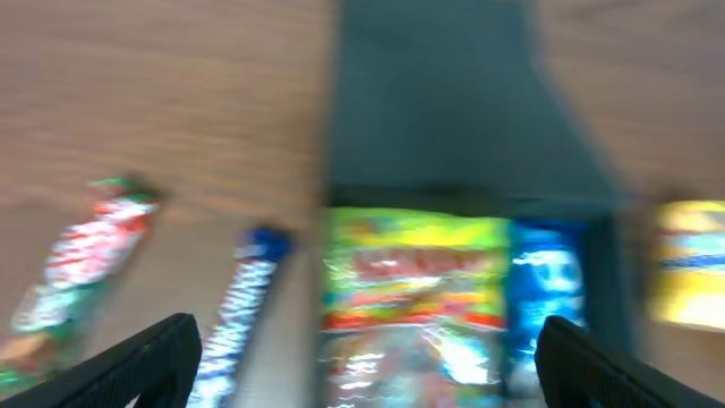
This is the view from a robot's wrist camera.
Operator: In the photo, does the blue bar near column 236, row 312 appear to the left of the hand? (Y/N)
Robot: Y.
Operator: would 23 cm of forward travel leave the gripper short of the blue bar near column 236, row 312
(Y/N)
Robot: N.
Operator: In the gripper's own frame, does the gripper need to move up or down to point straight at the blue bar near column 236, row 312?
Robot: Down.
